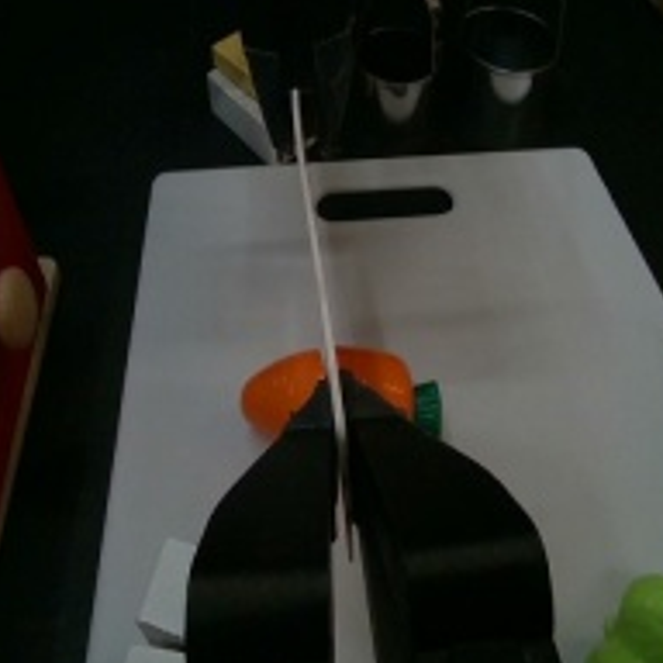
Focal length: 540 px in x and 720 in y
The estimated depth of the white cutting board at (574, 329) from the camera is 24.6 cm.
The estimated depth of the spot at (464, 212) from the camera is 28.3 cm.
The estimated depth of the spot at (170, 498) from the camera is 20.3 cm.
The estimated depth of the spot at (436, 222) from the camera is 27.9 cm.
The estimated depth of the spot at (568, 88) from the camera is 34.4 cm.
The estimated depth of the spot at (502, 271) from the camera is 26.3 cm.
